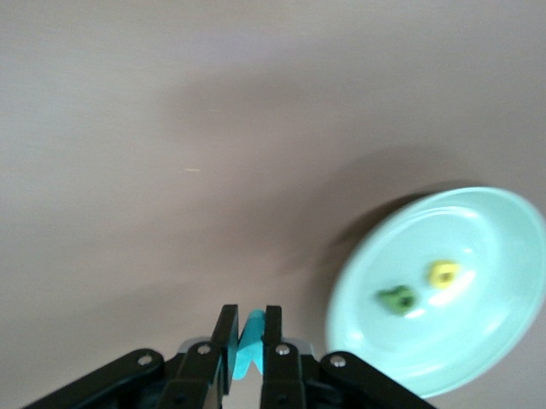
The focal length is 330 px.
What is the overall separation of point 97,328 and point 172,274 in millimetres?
68

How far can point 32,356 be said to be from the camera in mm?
233

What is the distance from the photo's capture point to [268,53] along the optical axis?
202mm

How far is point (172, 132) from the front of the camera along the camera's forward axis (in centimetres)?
20.5

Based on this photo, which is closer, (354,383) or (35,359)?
(354,383)

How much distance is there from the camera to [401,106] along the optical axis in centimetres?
23.1

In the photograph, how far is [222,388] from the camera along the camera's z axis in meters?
0.124

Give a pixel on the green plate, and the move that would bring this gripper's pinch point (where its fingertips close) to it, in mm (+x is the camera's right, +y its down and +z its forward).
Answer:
(478, 341), offset (202, 68, 144)

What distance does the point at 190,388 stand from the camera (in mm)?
92

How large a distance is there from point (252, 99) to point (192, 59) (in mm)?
42

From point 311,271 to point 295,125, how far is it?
0.113 metres

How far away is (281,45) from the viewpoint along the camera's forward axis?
7.95 inches

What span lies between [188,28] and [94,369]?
24.9 cm

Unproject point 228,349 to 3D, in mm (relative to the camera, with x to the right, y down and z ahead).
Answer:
(-18, 56, 128)

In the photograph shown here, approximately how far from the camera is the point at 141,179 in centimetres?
21.0

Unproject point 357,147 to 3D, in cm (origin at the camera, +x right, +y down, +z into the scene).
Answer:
(5.9, -4.1, 23.4)

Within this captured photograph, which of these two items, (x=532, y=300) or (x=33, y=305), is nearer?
(x=33, y=305)

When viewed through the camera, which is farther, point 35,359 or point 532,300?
point 532,300

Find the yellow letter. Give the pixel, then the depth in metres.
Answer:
(443, 272), 0.278 metres
